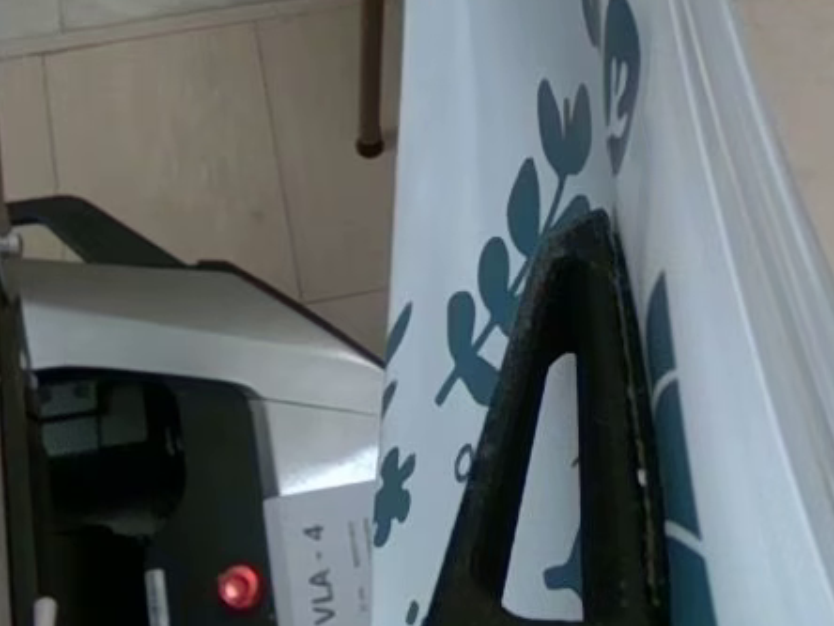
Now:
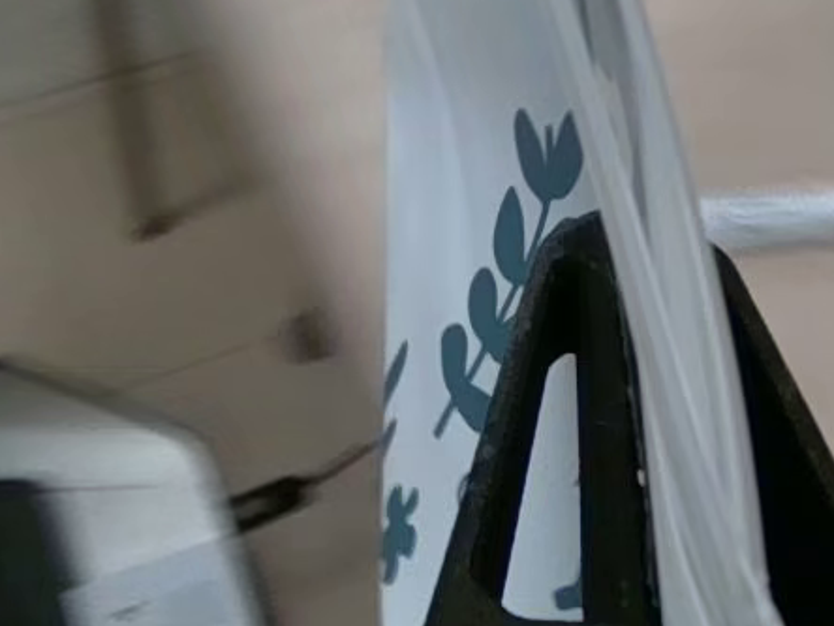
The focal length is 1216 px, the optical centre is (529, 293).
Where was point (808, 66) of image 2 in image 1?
out of view
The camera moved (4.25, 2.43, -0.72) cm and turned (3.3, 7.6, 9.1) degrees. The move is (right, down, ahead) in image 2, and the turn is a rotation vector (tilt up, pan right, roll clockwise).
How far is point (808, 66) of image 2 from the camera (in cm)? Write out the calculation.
In image 1: out of view, so can't triangulate
Depth by eye: about 34.9 cm
